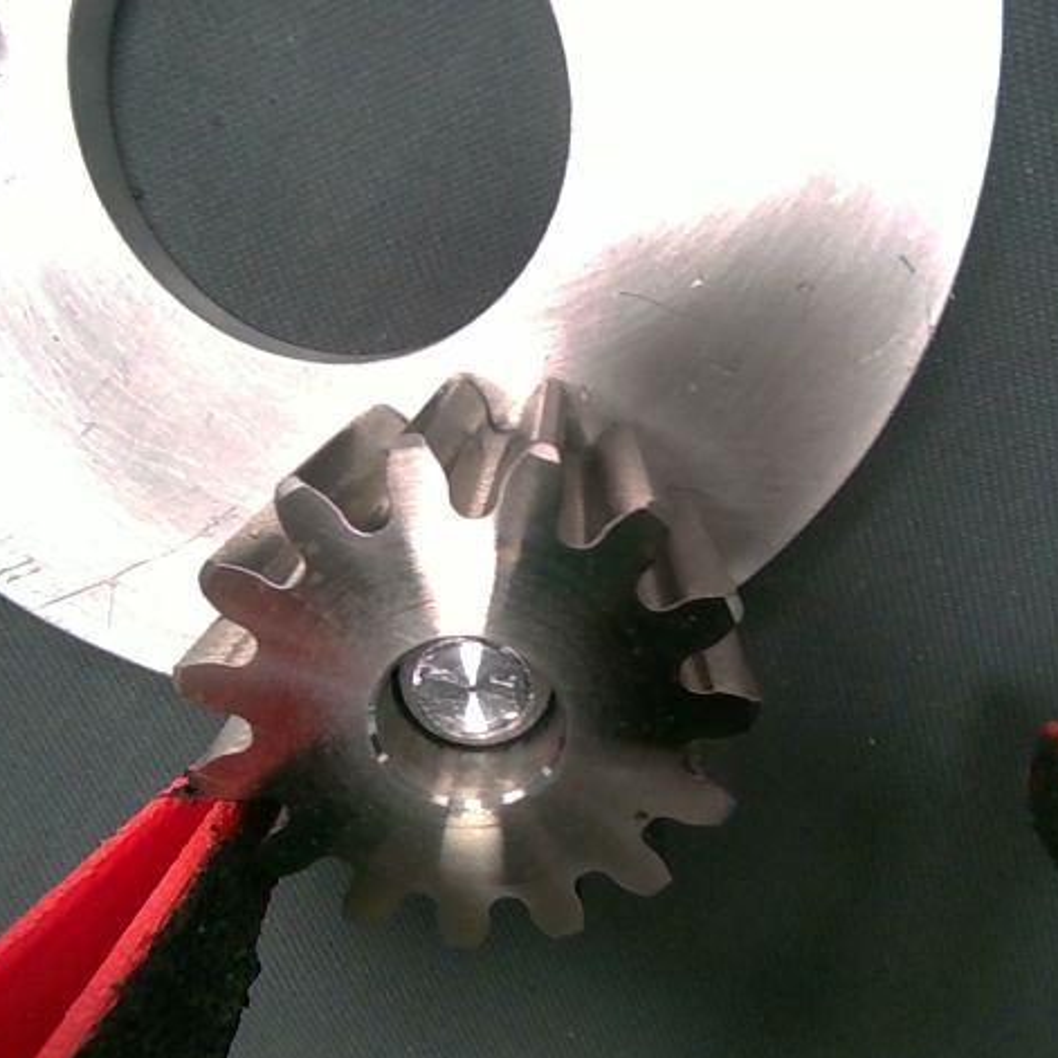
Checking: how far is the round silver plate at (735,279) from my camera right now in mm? 93 mm or so.
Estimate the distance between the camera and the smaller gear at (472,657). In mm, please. Its depth is about 76 mm.
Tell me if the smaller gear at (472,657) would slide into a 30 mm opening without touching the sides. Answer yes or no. No
